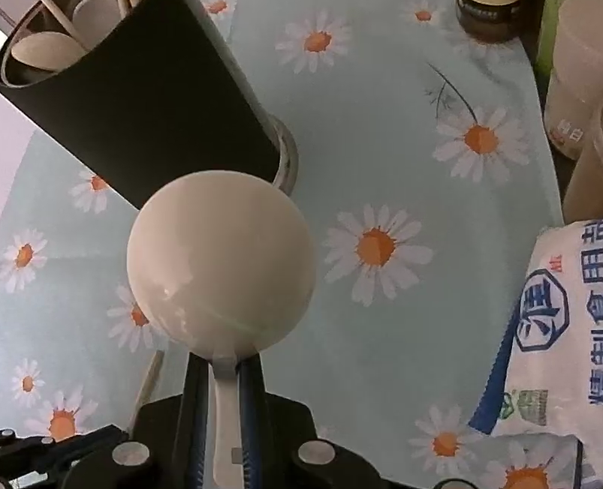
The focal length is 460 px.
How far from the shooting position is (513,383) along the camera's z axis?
202 millimetres

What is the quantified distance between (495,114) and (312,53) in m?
0.151

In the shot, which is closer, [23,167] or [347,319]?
[347,319]

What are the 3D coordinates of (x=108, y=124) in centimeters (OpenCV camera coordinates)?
(-8.6, -5.5, 19.1)

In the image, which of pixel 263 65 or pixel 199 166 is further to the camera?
pixel 263 65

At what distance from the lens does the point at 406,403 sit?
0.744 ft

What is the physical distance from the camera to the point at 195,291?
9.3cm

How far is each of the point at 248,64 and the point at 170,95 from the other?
7.32 inches

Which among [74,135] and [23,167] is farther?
[23,167]

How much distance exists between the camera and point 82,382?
283 millimetres

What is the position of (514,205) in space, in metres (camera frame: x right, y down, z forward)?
(0.126, -0.023, 0.251)

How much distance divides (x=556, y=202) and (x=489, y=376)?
10.6 cm

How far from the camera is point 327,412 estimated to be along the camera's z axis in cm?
23.6

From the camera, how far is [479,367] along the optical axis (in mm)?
224

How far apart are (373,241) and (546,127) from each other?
0.134 meters

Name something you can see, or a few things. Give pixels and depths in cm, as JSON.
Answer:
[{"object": "white spoon", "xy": [221, 272], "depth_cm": 9.3}, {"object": "black cup", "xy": [142, 107], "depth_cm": 19.0}]

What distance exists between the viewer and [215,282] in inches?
3.65

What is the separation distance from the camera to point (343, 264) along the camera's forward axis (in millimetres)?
268
